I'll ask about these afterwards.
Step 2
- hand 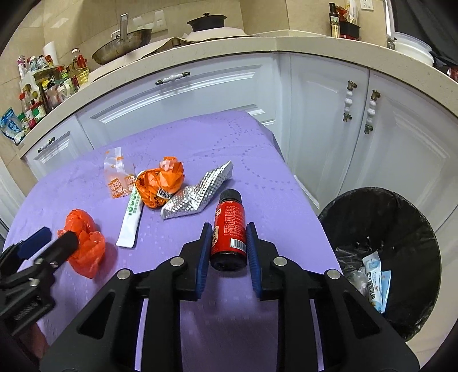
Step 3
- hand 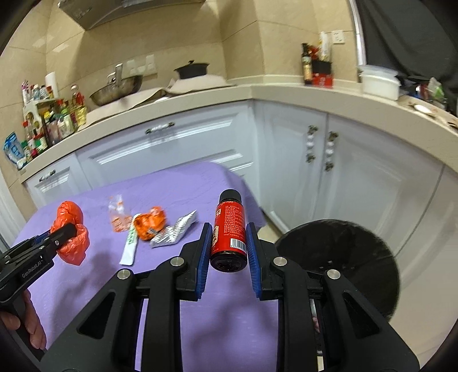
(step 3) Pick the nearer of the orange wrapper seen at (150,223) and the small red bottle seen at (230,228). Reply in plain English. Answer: The closer one is the small red bottle.
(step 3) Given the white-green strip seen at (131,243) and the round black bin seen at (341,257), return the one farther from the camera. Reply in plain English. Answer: Looks like the round black bin.
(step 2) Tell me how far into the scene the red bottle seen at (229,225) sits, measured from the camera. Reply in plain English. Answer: 4.6 in.
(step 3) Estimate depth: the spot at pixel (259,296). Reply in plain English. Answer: The depth is 2.6 in.
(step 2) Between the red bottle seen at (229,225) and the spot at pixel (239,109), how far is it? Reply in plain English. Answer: The distance is about 25.0 in.
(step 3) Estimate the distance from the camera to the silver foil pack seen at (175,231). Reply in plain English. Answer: The depth is 9.3 in.
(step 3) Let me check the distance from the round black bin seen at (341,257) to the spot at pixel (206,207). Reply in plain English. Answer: I'd say 13.0 in.
